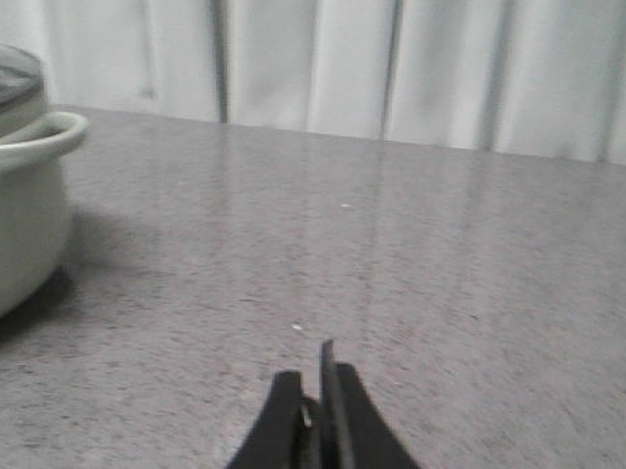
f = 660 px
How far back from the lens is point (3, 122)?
Approximately 0.355m.
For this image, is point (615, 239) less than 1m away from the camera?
Yes.
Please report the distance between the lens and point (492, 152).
Approximately 0.748m.
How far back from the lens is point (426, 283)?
Approximately 0.478m.
